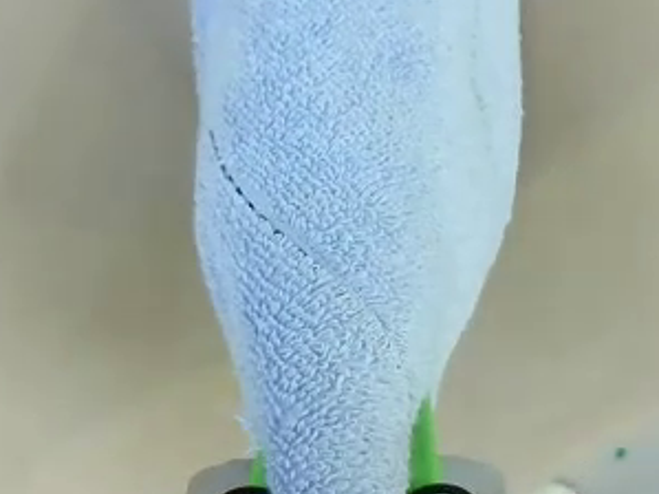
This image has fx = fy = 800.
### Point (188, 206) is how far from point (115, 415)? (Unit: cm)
10.1

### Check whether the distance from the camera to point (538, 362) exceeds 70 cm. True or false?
false

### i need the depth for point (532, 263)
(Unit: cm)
28.7

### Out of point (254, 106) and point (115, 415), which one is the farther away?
point (115, 415)

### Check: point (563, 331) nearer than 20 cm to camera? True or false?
false

